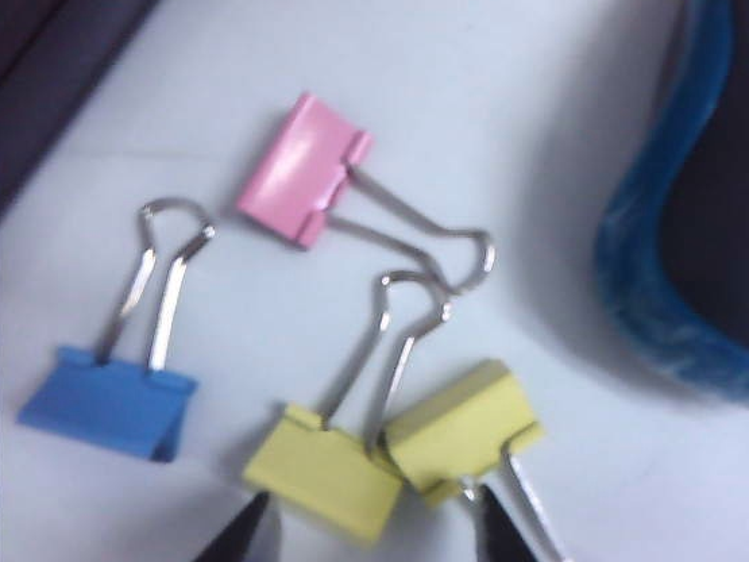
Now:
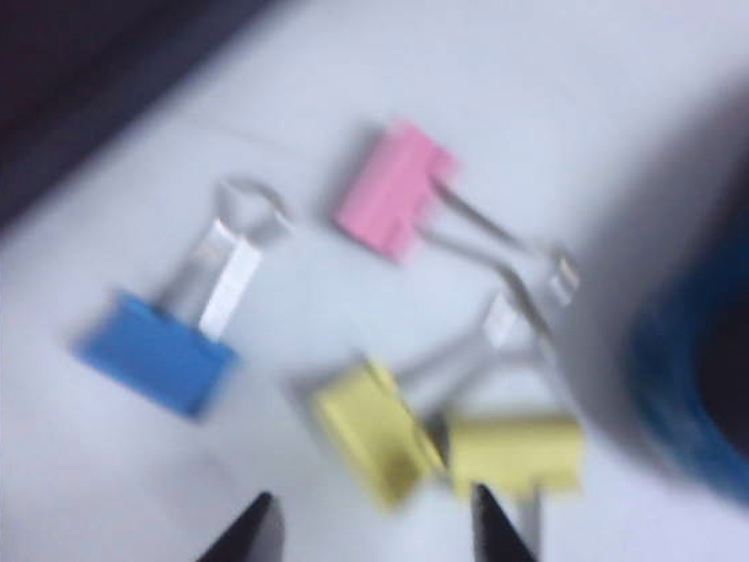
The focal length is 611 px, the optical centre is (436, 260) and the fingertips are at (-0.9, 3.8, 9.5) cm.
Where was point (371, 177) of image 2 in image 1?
[278, 164]
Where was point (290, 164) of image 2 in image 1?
[198, 169]
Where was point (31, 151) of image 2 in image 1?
out of view
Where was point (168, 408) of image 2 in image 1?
[132, 455]
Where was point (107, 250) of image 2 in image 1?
[38, 307]
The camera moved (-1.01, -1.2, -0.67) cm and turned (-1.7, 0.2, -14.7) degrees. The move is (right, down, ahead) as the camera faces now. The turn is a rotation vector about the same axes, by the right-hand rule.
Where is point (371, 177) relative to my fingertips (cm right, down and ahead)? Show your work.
In image 1: (278, 164)
Lens distortion: small
Corrected for the turn = (278, 164) rotated by (1.7, -0.2, 14.7) degrees = (307, 108)
Shift in y = 108 - 177 = -69 px
Pixels from centre = 108 - 260 = -152 px
Depth = (focal length × move down - pixels from centre × move ahead) / shift = (611 × (-1.2) - (-152) × (-0.67)) / (-69) = (-733.2 - 101.84) / (-69) = -835.04 / (-69) = 12.1 cm
Right of the camera = (x - centre x) × depth / focal length = (371 - 436) × 12.1 / 611 = -1.3 cm
Down from the camera = (y - centre y) × depth / focal length = (177 - 260) × 12.1 / 611 = -1.6 cm
From the fingertips = (right, down, depth) - fingertips = (-1.3, -1.6, 12.1) - (-0.9, 3.8, 9.5) = (-0.4, -5.4, 2.6) cm
If I closed now, would that point be between the fingertips? no
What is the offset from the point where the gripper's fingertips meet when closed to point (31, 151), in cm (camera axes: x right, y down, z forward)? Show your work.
In image 1: out of view, so can't triangulate
Depth by eye ≈ 11.4 cm
Right of the camera = (x - centre x) × depth / focal length = (31 - 436) × 11.4 / 611 = -7.6 cm
Down from the camera = (y - centre y) × depth / focal length = (151 - 260) × 11.4 / 611 = -2.0 cm
From the fingertips = (right, down, depth) - fingertips = (-7.6, -2.0, 11.4) - (-0.9, 3.8, 9.5) = (-6.7, -5.8, 1.9) cm
If I closed now, would that point be between the fingertips? no
